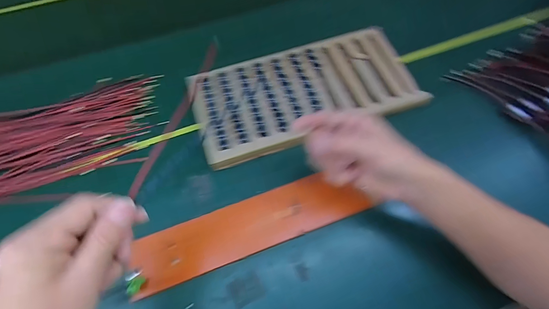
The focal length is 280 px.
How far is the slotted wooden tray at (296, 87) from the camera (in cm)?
46.0
